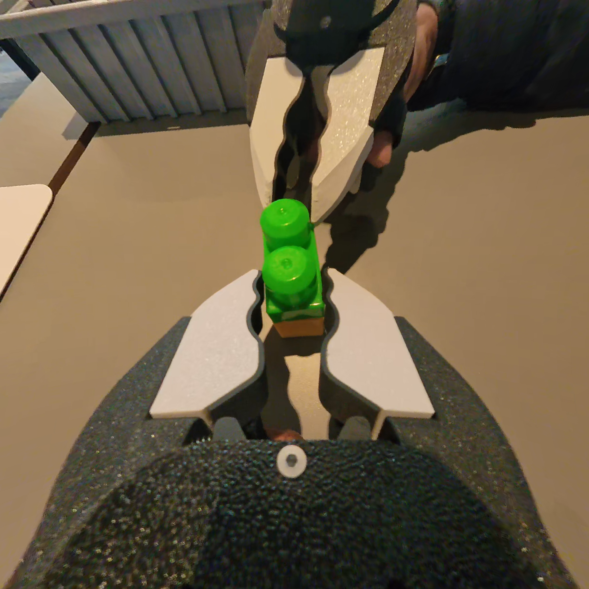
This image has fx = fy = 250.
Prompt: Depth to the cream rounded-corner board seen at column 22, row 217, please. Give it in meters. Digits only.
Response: 0.261

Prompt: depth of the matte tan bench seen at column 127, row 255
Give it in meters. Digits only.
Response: 0.230

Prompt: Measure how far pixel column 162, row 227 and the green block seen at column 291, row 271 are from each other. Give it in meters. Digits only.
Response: 0.186

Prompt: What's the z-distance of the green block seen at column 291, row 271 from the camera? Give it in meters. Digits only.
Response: 0.114

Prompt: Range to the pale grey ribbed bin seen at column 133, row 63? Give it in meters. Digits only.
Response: 0.261

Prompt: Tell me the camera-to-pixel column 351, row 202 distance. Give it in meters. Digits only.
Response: 0.227

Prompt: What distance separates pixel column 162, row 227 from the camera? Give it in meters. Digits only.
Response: 0.239

